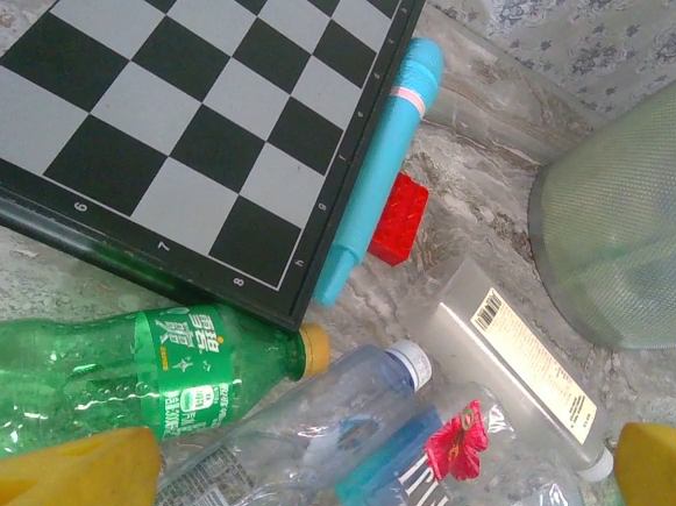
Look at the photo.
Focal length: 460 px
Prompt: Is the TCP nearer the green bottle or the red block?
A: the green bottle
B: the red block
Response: A

